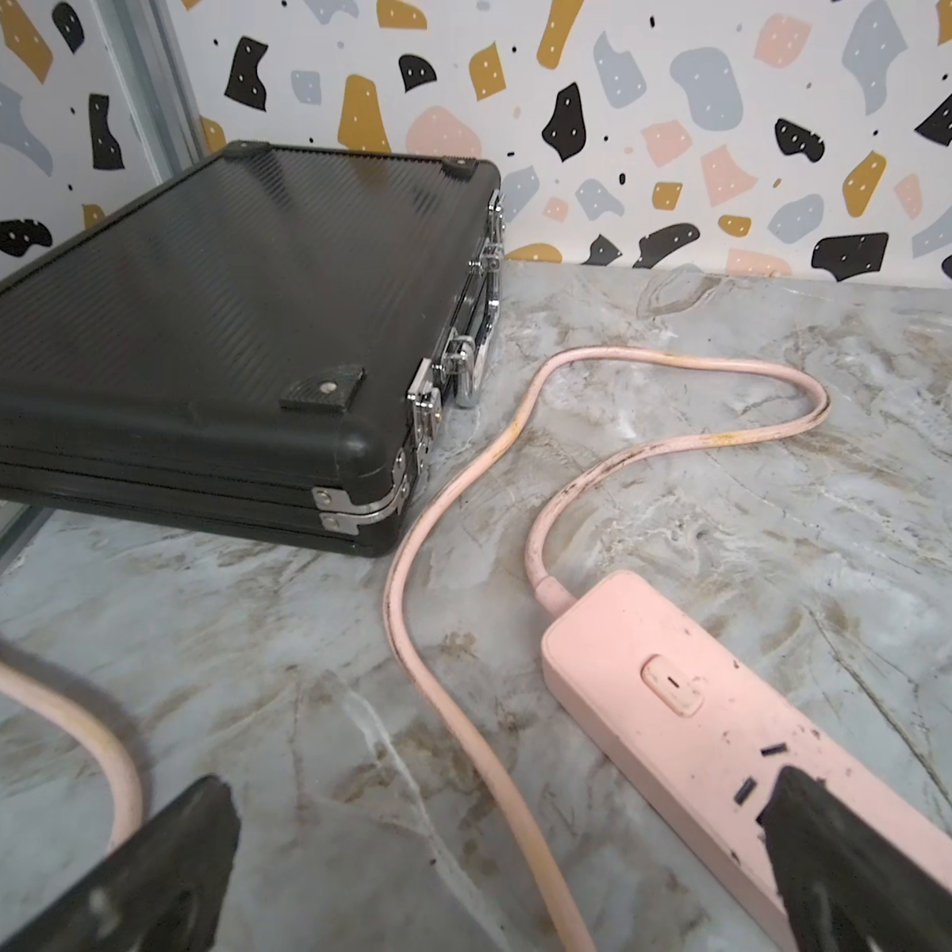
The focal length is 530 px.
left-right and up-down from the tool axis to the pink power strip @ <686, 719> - right by 0.053 m and down by 0.034 m
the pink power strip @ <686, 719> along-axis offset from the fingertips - 0.046 m
